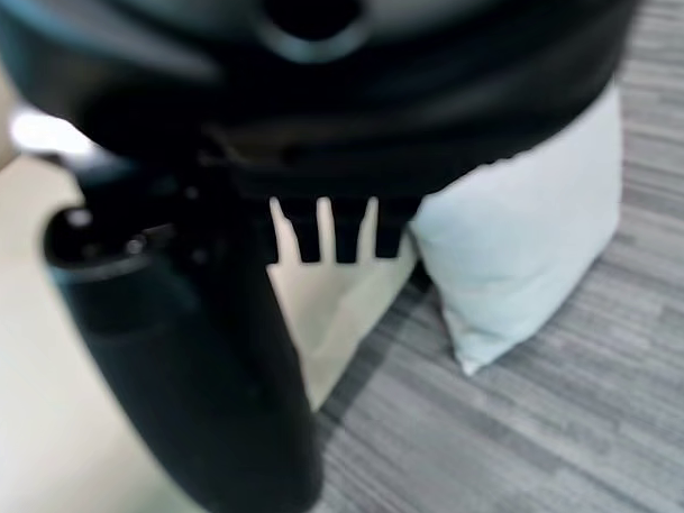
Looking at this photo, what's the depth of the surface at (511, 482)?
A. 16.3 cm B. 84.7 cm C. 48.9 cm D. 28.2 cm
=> C
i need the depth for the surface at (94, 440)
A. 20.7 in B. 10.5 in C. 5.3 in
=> B
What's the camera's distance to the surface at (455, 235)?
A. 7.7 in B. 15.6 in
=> B
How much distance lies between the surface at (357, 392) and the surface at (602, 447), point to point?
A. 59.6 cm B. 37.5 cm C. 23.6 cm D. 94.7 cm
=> B
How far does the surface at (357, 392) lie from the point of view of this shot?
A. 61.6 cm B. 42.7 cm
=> A
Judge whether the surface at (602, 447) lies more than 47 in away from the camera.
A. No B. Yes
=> A
